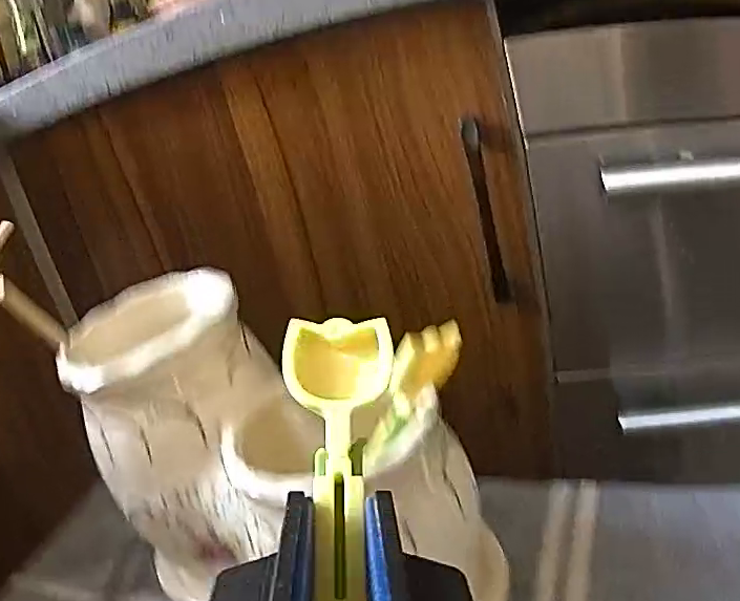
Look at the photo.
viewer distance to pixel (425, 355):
20.1 cm
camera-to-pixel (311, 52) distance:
46.2 cm
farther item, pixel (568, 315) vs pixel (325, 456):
pixel (568, 315)
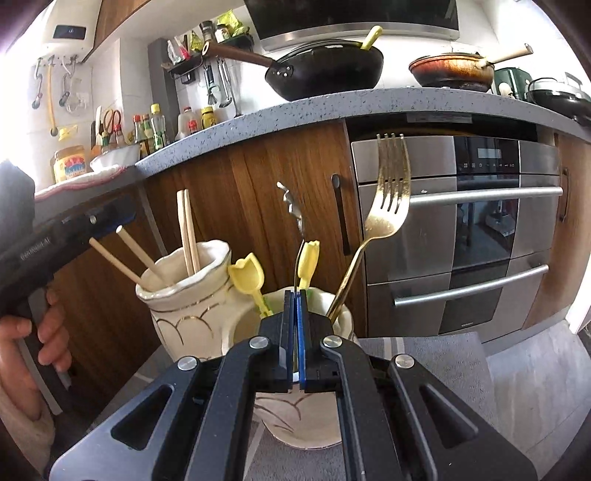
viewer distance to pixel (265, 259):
47.1 cm
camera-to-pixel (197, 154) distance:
37.1 cm
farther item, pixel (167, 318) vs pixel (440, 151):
pixel (440, 151)
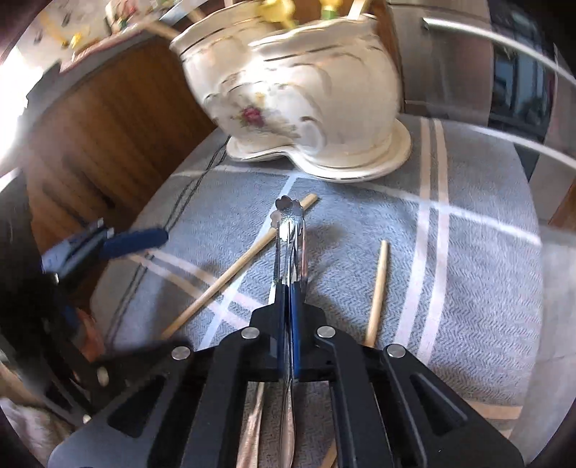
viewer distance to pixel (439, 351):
8.2 cm
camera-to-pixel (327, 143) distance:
12.4 cm
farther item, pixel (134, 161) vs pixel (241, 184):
pixel (134, 161)
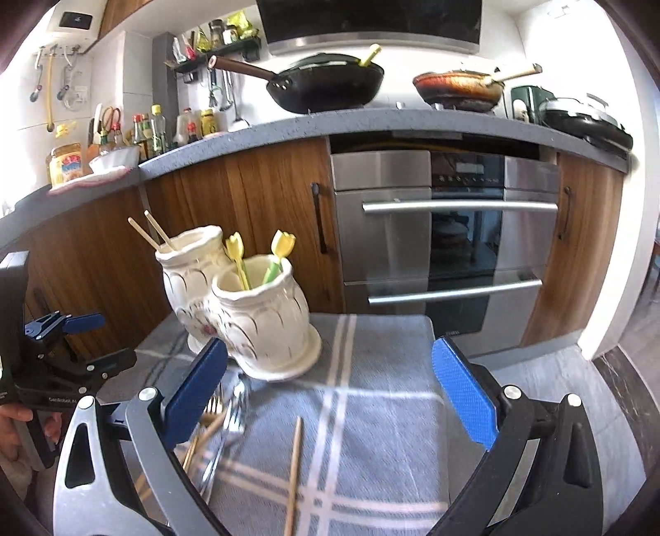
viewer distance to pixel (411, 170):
45.7 cm
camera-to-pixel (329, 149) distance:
45.4 cm
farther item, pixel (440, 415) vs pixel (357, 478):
pixel (440, 415)
